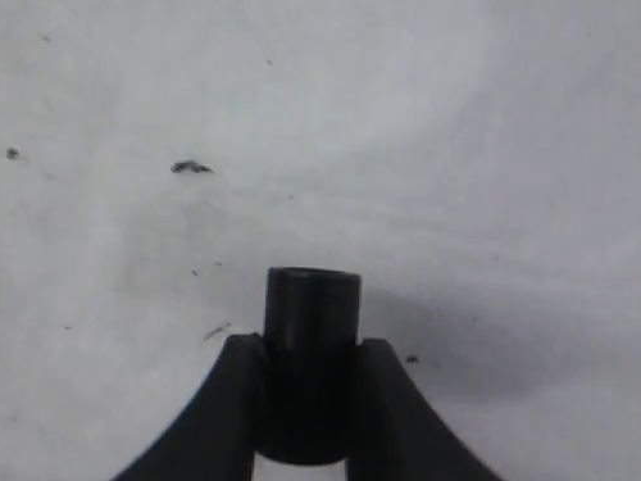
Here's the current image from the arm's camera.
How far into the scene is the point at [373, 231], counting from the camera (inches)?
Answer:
Roughly 6 in from the viewpoint.
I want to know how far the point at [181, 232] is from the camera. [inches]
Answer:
6 in or so.
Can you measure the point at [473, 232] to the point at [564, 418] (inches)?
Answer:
Somewhere around 2 in.
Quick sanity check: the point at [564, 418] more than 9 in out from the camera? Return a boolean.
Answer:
false
